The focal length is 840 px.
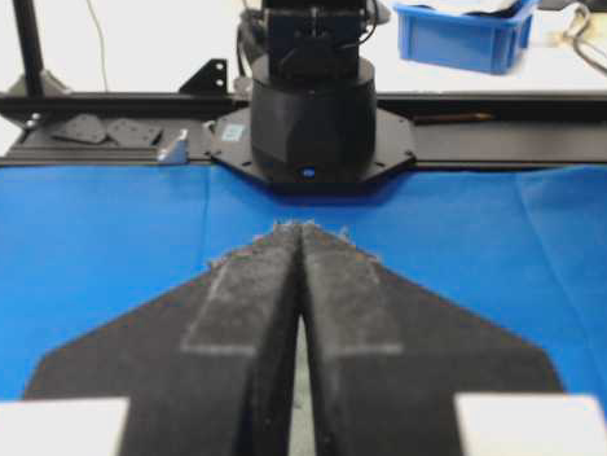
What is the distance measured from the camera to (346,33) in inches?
26.96

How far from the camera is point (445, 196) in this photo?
771 mm

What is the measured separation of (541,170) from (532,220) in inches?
4.06

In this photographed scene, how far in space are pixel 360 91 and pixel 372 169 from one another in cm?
7.4

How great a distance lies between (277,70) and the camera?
720 mm

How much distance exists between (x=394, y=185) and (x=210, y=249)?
195mm

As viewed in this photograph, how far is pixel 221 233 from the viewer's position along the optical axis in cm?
70.9

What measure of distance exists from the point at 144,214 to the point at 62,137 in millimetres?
185

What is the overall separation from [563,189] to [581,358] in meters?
0.245

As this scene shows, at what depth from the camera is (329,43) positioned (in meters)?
0.689

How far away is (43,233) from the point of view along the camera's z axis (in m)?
0.705

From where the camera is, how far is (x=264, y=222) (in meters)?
0.726

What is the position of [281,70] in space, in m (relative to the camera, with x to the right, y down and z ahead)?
(-0.019, -0.134, 0.715)

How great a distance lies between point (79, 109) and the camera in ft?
3.007

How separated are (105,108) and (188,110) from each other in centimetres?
9.2

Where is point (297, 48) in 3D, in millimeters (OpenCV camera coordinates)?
(-5, -148, 694)

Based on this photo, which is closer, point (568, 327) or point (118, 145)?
point (568, 327)

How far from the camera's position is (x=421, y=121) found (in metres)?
0.901

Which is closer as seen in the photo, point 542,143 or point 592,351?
point 592,351

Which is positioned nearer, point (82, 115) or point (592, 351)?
point (592, 351)

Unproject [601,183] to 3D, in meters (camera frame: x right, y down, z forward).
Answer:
(0.285, -0.043, 0.804)
